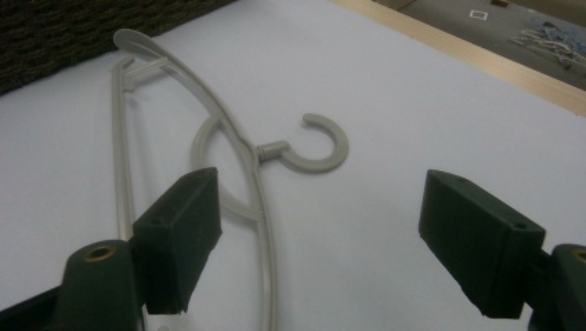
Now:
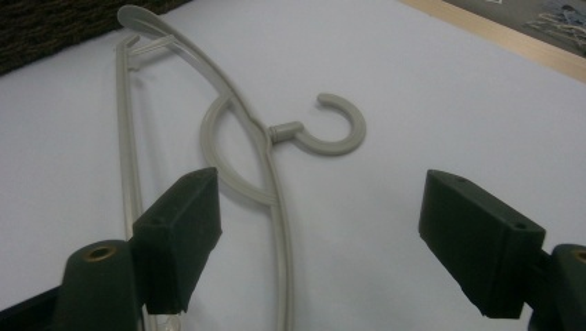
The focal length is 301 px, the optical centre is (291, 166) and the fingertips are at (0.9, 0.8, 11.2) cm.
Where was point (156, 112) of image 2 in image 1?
[150, 131]
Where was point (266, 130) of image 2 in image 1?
[253, 149]
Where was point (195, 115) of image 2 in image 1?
[187, 134]
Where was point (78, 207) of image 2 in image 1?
[73, 220]
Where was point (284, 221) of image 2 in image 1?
[269, 235]
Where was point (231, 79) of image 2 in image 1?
[221, 99]
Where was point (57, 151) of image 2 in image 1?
[53, 167]
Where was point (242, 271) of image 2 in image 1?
[229, 284]
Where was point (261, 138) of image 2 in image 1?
[249, 157]
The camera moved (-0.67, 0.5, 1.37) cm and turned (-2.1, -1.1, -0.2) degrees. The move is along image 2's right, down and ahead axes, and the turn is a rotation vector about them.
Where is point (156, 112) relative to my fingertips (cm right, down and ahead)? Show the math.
In image 1: (150, 131)
Lens distortion: small
Corrected for the turn = (150, 131) rotated by (2.1, 1.1, 0.2) degrees = (156, 120)
Shift in y = 120 - 112 = 8 px, too small to triangulate
Estimated depth ~ 25.4 cm
Right of the camera = (x - centre x) * depth / focal length = (156 - 291) * 25.4 / 301 = -11.4 cm
Down from the camera = (y - centre y) * depth / focal length = (112 - 166) * 25.4 / 301 = -4.6 cm
From the fingertips = (right, down, depth) - fingertips = (-11.4, -4.6, 25.4) - (0.9, 0.8, 11.2) = (-12.3, -5.4, 14.2) cm
Between the fingers? no
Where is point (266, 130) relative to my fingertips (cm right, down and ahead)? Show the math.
In image 1: (253, 149)
Lens distortion: small
Corrected for the turn = (253, 149) rotated by (2.1, 1.1, 0.2) degrees = (259, 138)
Shift in y = 138 - 130 = 8 px, too small to triangulate
Estimated depth ~ 23.5 cm
Right of the camera = (x - centre x) * depth / focal length = (266 - 291) * 23.5 / 301 = -2.0 cm
Down from the camera = (y - centre y) * depth / focal length = (130 - 166) * 23.5 / 301 = -2.8 cm
From the fingertips = (right, down, depth) - fingertips = (-2.0, -2.8, 23.5) - (0.9, 0.8, 11.2) = (-2.9, -3.6, 12.3) cm
Between the fingers? no
